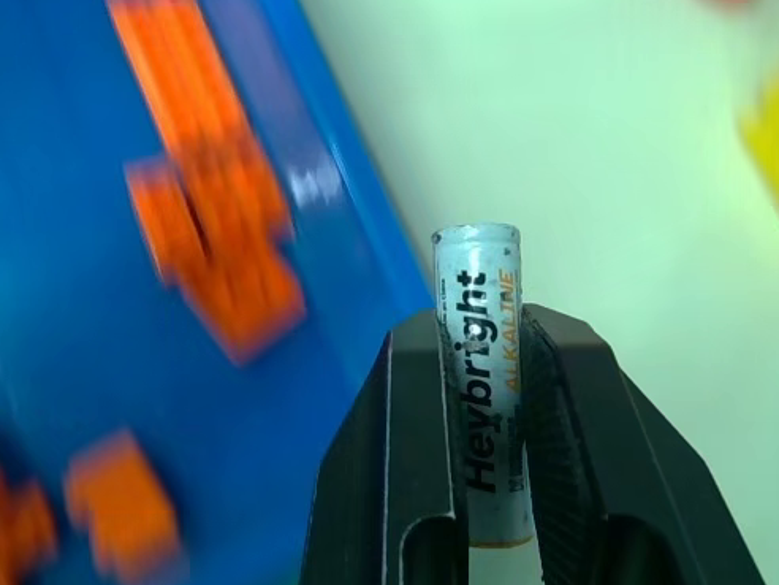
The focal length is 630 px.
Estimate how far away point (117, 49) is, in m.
0.22
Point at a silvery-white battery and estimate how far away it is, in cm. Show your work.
Pixel: (483, 376)
Endpoints: (475, 226), (491, 547)
Span in pixels = sqrt((491 - 475)^2 + (547 - 226)^2) = 321 px
Real span ≈ 4.4 cm
Depth = focal length * real span / span in pixels = 630 * 4.4 / 321 = 8.6 cm
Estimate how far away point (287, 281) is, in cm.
21.5
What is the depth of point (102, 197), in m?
0.20
